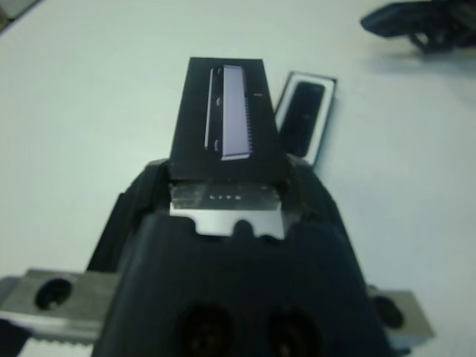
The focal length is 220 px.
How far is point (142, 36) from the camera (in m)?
0.38
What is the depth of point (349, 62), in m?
0.27
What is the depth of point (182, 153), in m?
0.10
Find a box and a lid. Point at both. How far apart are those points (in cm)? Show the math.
Box: pixel (330, 101), depth ~ 22.2 cm
Lid: pixel (227, 123), depth ~ 11.6 cm
Gap across the image ~ 11.7 cm
Depth gap = 22.2 - 11.6 = 10.6 cm
Total distance = sqrt(gap across the image**2 + depth gap**2) = sqrt(11.7**2 + 10.6**2) = 15.8 cm
